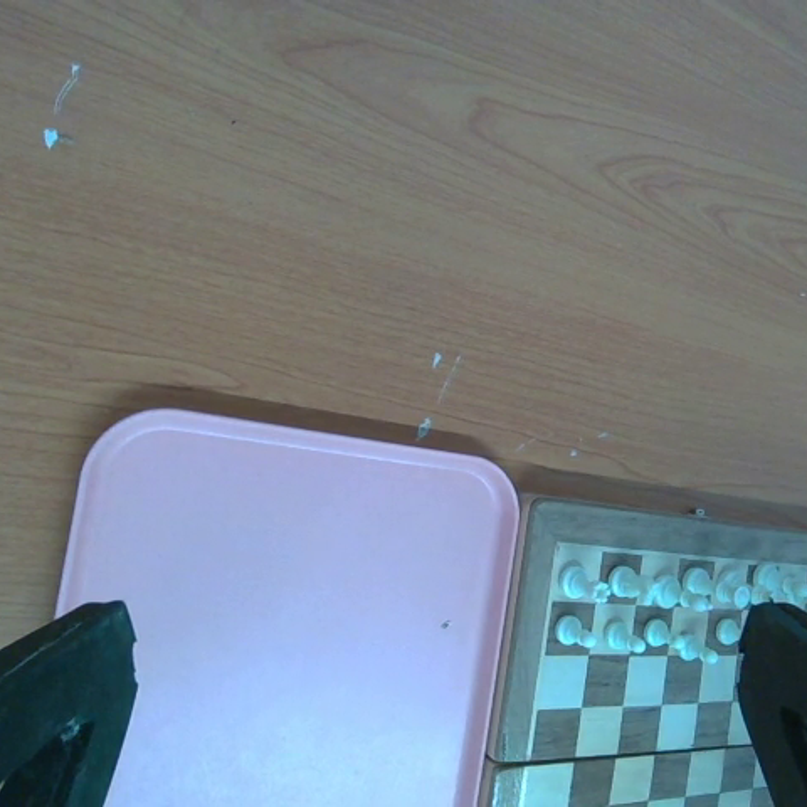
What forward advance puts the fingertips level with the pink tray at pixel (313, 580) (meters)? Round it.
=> About 0.19 m.
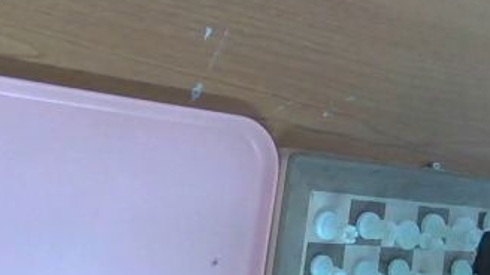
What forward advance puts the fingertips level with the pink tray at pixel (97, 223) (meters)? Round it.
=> About 0.19 m.
